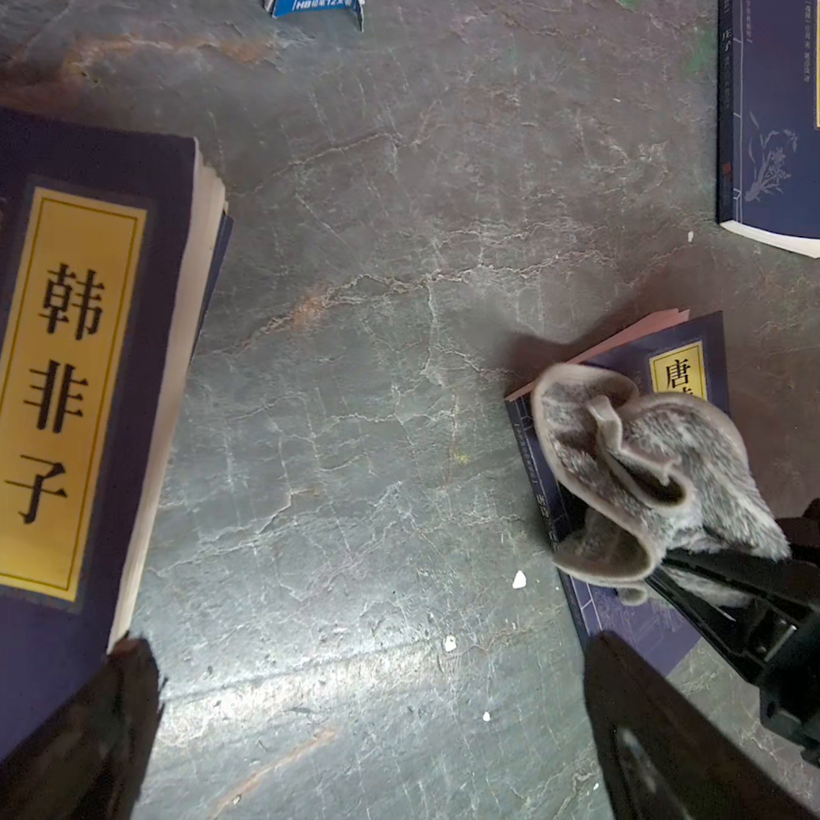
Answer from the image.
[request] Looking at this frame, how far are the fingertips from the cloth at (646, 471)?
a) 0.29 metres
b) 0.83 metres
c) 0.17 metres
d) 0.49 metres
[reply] c
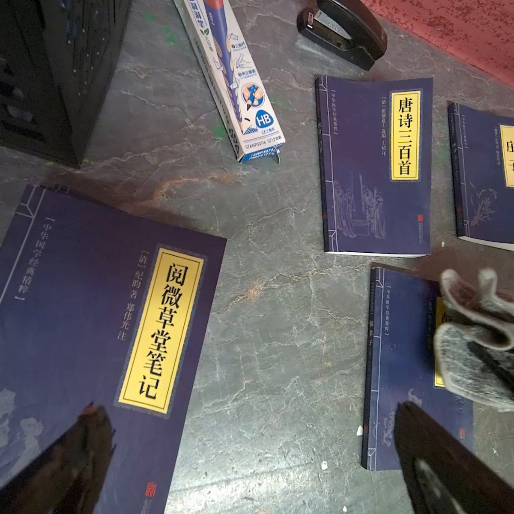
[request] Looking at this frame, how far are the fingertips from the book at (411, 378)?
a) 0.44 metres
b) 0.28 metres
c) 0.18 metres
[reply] b
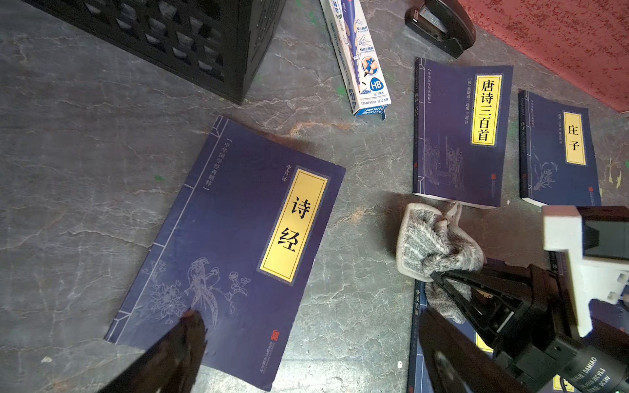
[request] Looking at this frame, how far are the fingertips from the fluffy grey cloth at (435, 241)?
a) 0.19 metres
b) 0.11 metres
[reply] a
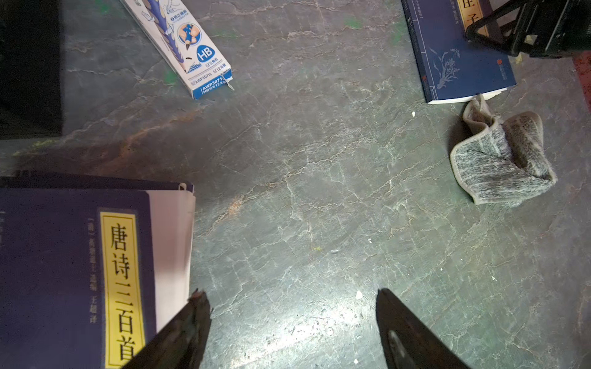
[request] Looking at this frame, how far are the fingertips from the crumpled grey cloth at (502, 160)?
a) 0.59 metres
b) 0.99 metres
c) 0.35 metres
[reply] c
